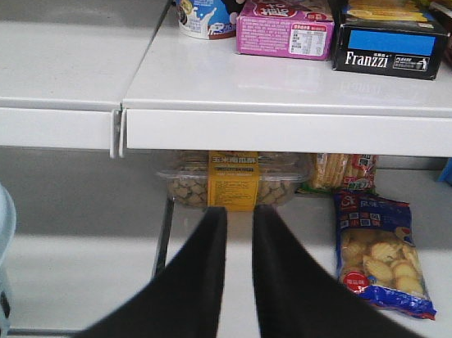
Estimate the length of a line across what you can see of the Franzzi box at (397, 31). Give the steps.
Real size ≈ 8.3 cm
Edge pixels: (340, 25), (447, 37)
Size in the image = sqrt((447 - 340)^2 + (37 - 25)^2) = 108 px
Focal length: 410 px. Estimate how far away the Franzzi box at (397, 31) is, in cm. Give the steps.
Distance = focal length * real size / size in the image = 410 * 8.3 / 108 = 31.5 cm
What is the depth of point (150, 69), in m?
0.34
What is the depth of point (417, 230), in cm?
63.4
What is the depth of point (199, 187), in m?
0.61
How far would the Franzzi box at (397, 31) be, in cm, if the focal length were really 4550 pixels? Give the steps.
Distance = focal length * real size / size in the image = 4550 * 8.3 / 108 = 349.7 cm
